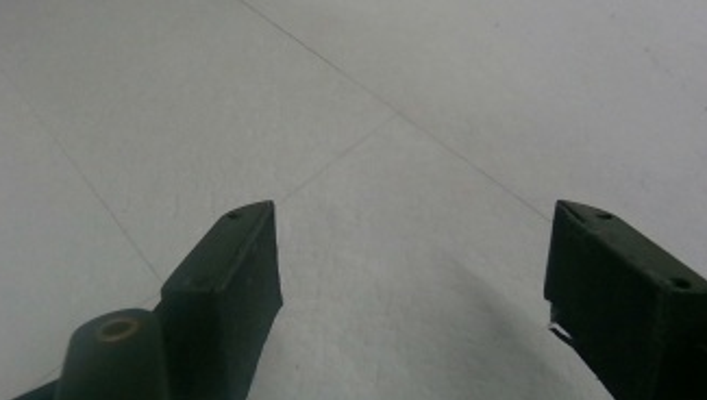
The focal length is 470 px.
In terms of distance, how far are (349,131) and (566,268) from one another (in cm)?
9.5

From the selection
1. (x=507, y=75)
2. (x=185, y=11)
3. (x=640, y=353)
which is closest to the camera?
(x=640, y=353)

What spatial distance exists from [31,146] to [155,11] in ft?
0.259

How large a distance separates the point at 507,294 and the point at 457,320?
16mm

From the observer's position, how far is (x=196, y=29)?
20.1 cm

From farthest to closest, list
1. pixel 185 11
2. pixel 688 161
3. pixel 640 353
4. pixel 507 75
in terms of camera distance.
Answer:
pixel 185 11 → pixel 507 75 → pixel 688 161 → pixel 640 353

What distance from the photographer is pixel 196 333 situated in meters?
0.068

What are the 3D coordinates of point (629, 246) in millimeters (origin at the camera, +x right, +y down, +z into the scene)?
(45, 8, 75)

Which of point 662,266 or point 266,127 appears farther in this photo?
point 266,127

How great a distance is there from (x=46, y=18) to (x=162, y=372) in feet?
0.705

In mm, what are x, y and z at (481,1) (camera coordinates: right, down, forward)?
(54, -84, 199)

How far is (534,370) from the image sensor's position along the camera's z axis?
11.8cm

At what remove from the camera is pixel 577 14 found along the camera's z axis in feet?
0.625

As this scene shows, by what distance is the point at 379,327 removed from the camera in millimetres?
127

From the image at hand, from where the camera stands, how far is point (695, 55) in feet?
0.568

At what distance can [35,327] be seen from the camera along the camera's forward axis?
13.5cm

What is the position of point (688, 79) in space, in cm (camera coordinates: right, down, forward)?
(12.2, -4.4, 16.7)

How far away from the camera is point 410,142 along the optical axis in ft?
0.526

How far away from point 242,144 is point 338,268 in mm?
59

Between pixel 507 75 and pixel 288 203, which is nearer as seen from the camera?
pixel 288 203

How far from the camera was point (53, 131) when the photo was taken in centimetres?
17.5

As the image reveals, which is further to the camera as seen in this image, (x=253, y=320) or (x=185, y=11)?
(x=185, y=11)

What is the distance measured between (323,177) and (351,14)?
8.4 cm
